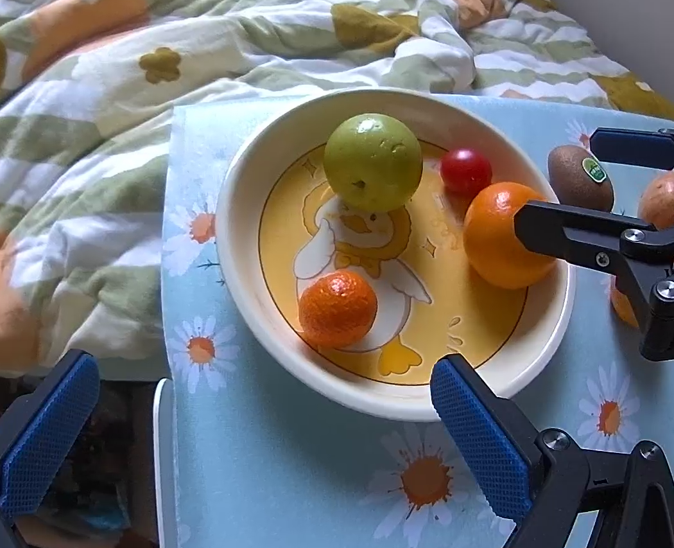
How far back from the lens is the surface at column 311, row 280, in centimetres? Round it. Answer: about 21 centimetres
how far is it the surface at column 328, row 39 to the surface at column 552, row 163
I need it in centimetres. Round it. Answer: about 48 centimetres
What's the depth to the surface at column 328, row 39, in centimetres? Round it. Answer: about 58 centimetres
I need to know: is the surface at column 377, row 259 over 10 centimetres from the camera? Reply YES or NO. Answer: YES
